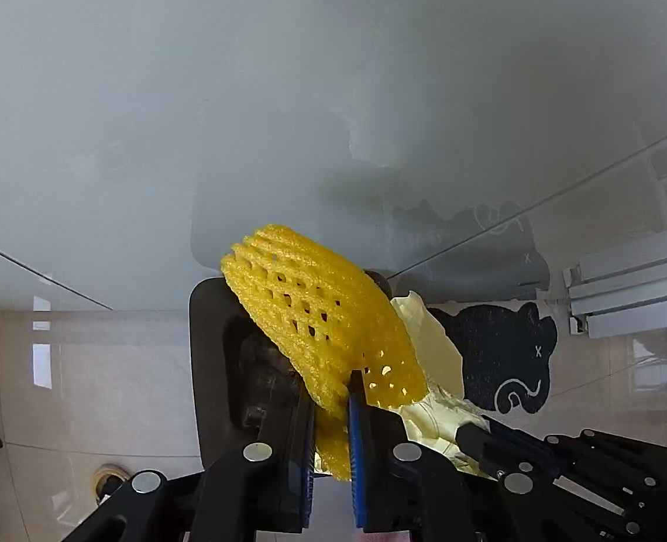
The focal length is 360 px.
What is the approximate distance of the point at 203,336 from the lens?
30.9 centimetres

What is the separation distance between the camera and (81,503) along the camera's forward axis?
0.48m

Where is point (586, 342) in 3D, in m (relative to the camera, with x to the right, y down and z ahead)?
(0.834, 0.221, 0.956)

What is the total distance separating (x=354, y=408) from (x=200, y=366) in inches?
9.88

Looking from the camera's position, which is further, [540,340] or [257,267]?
[540,340]

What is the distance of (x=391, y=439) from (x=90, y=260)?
281 mm

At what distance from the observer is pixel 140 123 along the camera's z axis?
0.350 feet

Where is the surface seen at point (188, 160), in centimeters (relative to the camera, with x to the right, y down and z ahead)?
(-6.0, -4.7, 13.7)

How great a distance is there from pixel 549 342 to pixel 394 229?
901 mm

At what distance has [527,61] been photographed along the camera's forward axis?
0.282 feet

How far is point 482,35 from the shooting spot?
79 millimetres

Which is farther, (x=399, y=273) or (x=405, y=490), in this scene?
(x=399, y=273)

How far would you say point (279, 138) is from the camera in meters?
0.13

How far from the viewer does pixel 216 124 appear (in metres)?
0.12

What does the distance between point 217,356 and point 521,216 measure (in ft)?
0.91

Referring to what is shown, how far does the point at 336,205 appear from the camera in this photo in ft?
0.65

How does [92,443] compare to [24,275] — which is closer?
[24,275]
